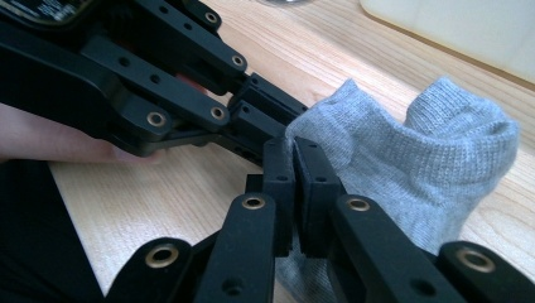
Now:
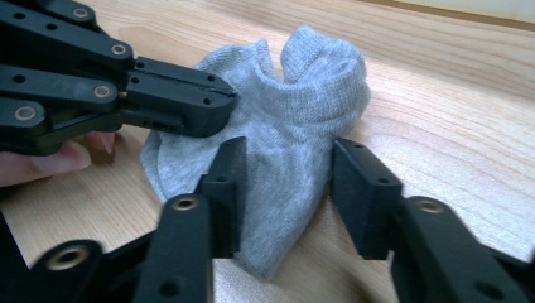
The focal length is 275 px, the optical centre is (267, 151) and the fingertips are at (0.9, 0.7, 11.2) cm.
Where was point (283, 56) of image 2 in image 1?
[417, 104]
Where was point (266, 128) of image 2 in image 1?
[382, 180]
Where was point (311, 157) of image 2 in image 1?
[445, 223]
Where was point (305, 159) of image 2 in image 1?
[442, 225]
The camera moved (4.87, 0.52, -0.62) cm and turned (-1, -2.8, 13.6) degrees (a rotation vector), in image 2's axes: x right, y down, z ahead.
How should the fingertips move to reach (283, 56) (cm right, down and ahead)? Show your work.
Match in image 1: (417, 104)
Lens distortion: small
With the camera's turn undone = (417, 104) rotated by (1, 2.8, -13.6) degrees = (419, 61)
Shift in x = 419 - 283 = 136 px
Pixels from centre = 419 - 267 = 152 px
Depth = (focal length * move right - pixels from centre * move ahead) / shift = (275 * 4.87 - 152 * (-0.62)) / 136 = (1339.25 - (-94.24)) / 136 = 1433.49 / 136 = 10.5 cm
Right of the camera = (x - centre x) * depth / focal length = (283 - 267) * 10.5 / 275 = 0.6 cm
Down from the camera = (y - centre y) * depth / focal length = (56 - 151) * 10.5 / 275 = -3.6 cm
Offset = (right, down, depth) - fingertips = (0.6, -3.6, 10.5) - (0.9, 0.7, 11.2) = (-0.3, -4.3, -0.7) cm
Would closing now pinch that exact spot? no
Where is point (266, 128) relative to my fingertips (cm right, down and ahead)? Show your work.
Match in image 1: (382, 180)
Lens distortion: small
With the camera's turn undone = (382, 180) rotated by (1, 2.8, -13.6) degrees = (401, 146)
Shift in x = 401 - 266 = 135 px
Pixels from centre = 401 - 267 = 134 px
Depth = (focal length * move right - pixels from centre * move ahead) / shift = (275 * 4.87 - 134 * (-0.62)) / 135 = (1339.25 - (-83.08)) / 135 = 1422.33 / 135 = 10.5 cm
Right of the camera = (x - centre x) * depth / focal length = (266 - 267) * 10.5 / 275 = 0.0 cm
Down from the camera = (y - centre y) * depth / focal length = (128 - 151) * 10.5 / 275 = -0.9 cm
Offset = (right, down, depth) - fingertips = (0.0, -0.9, 10.5) - (0.9, 0.7, 11.2) = (-0.9, -1.6, -0.7) cm
Would closing now pinch that exact spot? maybe
